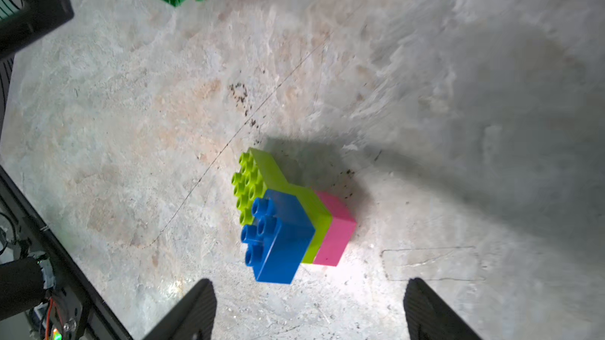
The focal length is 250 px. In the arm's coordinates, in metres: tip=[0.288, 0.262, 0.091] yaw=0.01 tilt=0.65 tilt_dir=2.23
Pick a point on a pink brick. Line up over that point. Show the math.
Pink brick: pixel (343, 223)
Going straight down, the gripper lands at: (352, 240)
Offset right in the picture ≈ -0.003 m
Offset up in the picture ≈ 0.011 m
Picture right, in the arm's axes = (cos(yaw), sin(yaw)) = (cos(0.01), sin(0.01)) = (1.000, 0.010)
Picture up, in the arm's axes = (-sin(yaw), cos(yaw)) = (-0.010, 1.000)
Move = offset right × picture right + offset up × picture up = -0.003 × (1.000, 0.010) + 0.011 × (-0.010, 1.000) = (-0.003, 0.011) m
Target = tip + move = (0.288, 0.262) + (-0.003, 0.011) = (0.285, 0.273) m
Distance to move = √((-0.003)² + 0.011²) = 0.011 m
Already lined up (within 0.02 m)? 0.011 < 0.02, so yes
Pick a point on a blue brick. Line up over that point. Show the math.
Blue brick: pixel (278, 238)
Going straight down, the gripper lands at: (352, 240)
Offset right in the picture ≈ -0.022 m
Offset up in the picture ≈ 0.011 m
Picture right, in the arm's axes = (cos(yaw), sin(yaw)) = (cos(0.01), sin(0.01)) = (1.000, 0.010)
Picture up, in the arm's axes = (-sin(yaw), cos(yaw)) = (-0.010, 1.000)
Move = offset right × picture right + offset up × picture up = -0.022 × (1.000, 0.010) + 0.011 × (-0.010, 1.000) = (-0.022, 0.011) m
Target = tip + move = (0.288, 0.262) + (-0.022, 0.011) = (0.266, 0.273) m
Distance to move = √((-0.022)² + 0.011²) = 0.025 m
Already lined up (within 0.02 m)? 0.025 ≥ 0.02, so no
